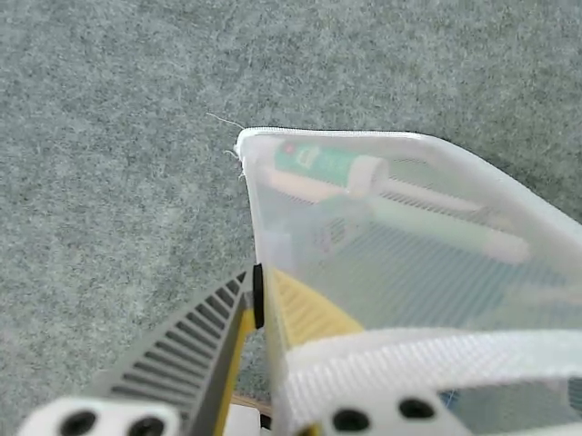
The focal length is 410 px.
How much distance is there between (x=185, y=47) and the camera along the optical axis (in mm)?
243

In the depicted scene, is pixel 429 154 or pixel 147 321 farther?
pixel 147 321

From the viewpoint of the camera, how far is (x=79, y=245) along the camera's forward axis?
246 mm

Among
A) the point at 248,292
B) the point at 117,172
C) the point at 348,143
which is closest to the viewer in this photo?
the point at 248,292

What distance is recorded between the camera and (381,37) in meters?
0.26

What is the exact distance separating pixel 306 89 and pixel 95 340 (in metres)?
0.20

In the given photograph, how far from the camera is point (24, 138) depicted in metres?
0.24

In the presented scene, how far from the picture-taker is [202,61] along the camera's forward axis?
0.24 meters

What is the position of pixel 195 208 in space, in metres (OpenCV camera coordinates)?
(-0.052, -0.002, 0.251)

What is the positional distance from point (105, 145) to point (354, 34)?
164 mm

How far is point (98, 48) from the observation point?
9.39 inches

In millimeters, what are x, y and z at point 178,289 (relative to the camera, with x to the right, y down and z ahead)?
(-63, 47, 252)

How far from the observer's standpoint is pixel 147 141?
0.805 feet

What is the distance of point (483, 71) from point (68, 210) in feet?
0.89

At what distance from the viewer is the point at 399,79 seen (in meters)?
0.26

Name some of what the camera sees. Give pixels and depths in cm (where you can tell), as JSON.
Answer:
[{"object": "green-and-white stick", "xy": [332, 168], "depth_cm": 20.3}, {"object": "pale marker", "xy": [436, 227]}]

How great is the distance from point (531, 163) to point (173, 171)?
0.23m

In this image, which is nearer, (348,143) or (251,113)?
(348,143)
